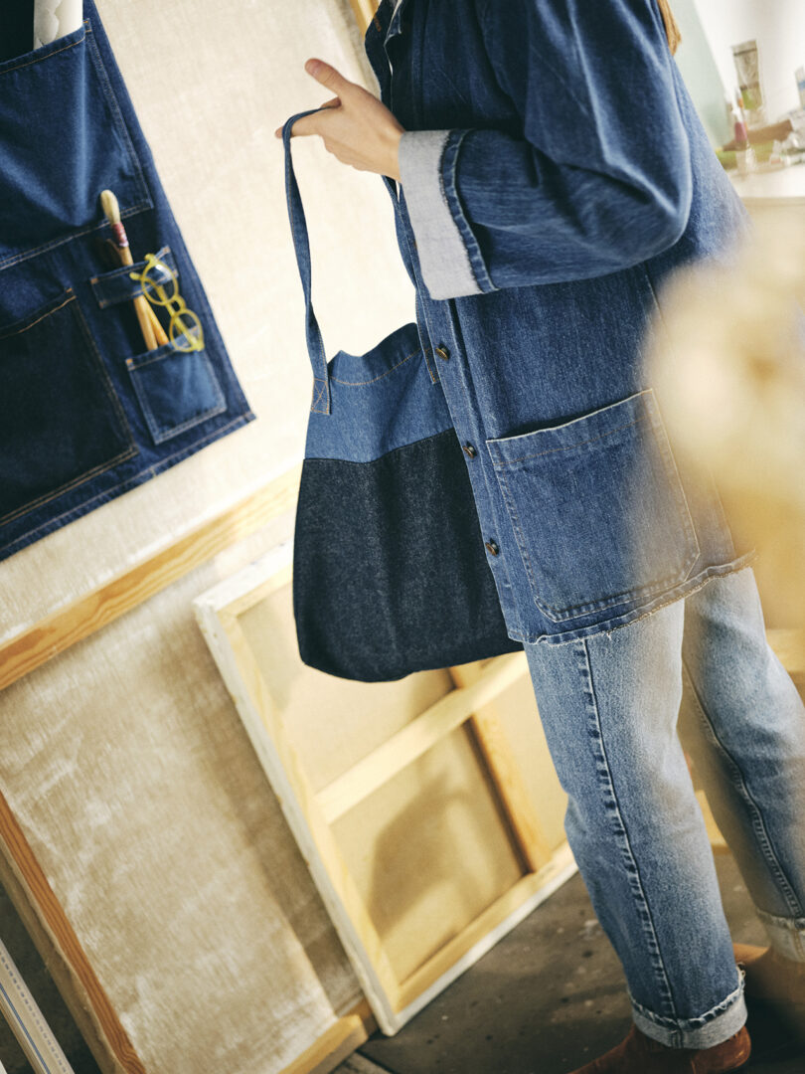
dist the paintbrush at pixel (126, 259) to the denim tote bag at pixel (386, 512) (feet)	2
deeper object, the rolled jean cuff at pixel (698, 1025) vs the wooden canvas frame at pixel (365, 781)	wooden canvas frame
the yellow eyeglasses depth estimate (feet)	7
distance camera to the tote bag shoulder strap loop (feet)	6
camera proximity the point at (620, 423) vs the paintbrush at pixel (126, 259)	point at (620, 423)
the denim tote bag at pixel (386, 512) distance from viewpoint (feet)	6
proximity winner the point at (50, 158) vs the point at (565, 669)	point at (565, 669)
